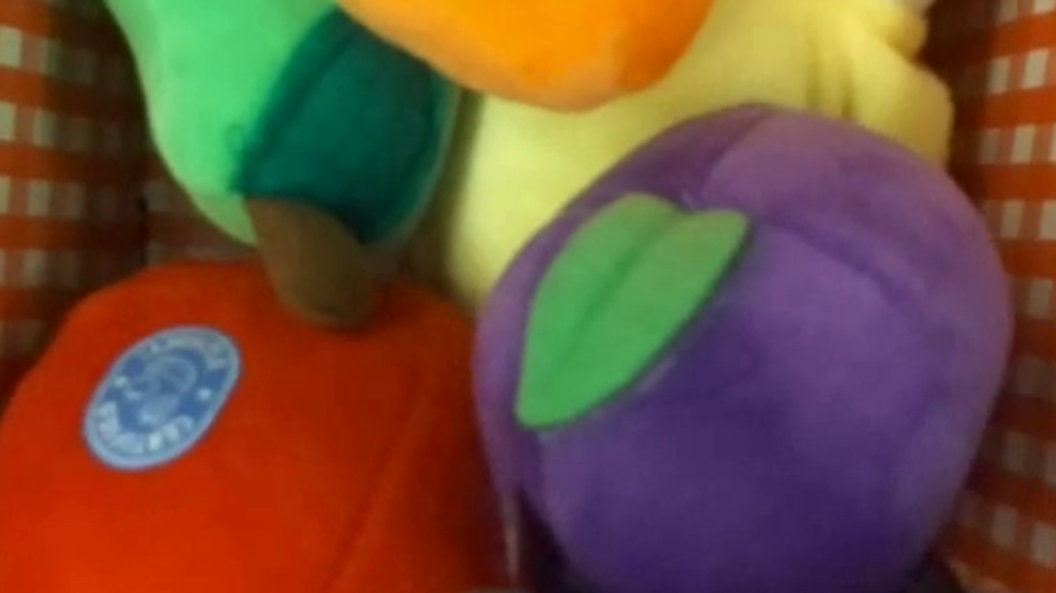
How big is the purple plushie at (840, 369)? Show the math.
Actual size: about 5.5 cm
Edge pixels: (569, 581), (993, 251)
Size in pixels = sqrt((993 - 569)^2 + (581 - 251)^2) = 537 px
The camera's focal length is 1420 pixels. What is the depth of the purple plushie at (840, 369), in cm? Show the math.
Distance from the camera = focal length * actual size / size in pixels = 1420 * 5.5 / 537 = 14.5 cm
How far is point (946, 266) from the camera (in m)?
0.14
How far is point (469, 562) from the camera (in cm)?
17.7
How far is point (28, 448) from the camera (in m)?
0.19
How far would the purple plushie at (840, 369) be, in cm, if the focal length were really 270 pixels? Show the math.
Distance from the camera = focal length * actual size / size in pixels = 270 * 5.5 / 537 = 2.8 cm
